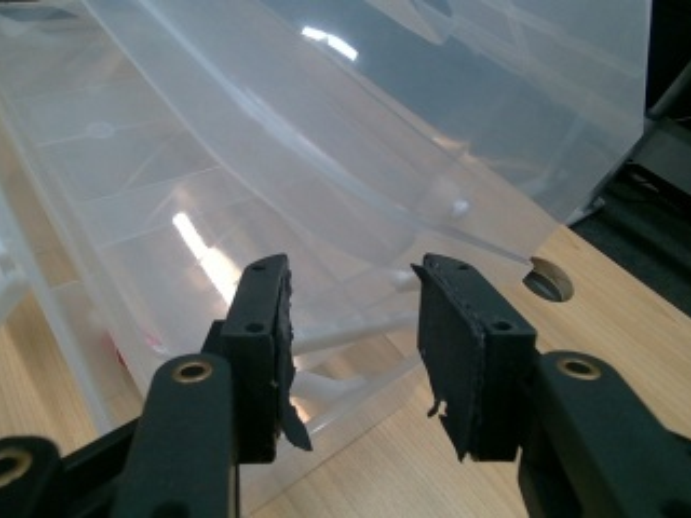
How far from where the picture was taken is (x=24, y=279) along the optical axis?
187 mm

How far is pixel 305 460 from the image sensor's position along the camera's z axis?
25.1cm

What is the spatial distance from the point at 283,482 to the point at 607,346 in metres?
0.27

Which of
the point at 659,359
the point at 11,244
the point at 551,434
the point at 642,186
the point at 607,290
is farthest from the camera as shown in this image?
the point at 642,186

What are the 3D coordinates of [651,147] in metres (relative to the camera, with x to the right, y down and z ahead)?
(0.930, -0.339, 1.484)

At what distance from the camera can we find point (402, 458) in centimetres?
26.8

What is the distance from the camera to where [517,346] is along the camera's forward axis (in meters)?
0.07

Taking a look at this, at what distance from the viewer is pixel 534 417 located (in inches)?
2.80

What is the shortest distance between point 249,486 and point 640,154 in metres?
1.66

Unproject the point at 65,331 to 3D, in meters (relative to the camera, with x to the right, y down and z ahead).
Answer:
(-0.102, 0.027, 0.165)

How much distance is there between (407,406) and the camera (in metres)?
0.29

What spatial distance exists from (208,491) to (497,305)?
5.5 centimetres

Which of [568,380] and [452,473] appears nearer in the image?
[568,380]

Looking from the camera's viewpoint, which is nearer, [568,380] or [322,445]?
[568,380]

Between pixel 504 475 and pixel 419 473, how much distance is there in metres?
0.05

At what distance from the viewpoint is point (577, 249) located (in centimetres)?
44.3

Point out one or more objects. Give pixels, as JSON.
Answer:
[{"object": "box wall", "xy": [119, 268]}]

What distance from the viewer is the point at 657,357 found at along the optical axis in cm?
37.4
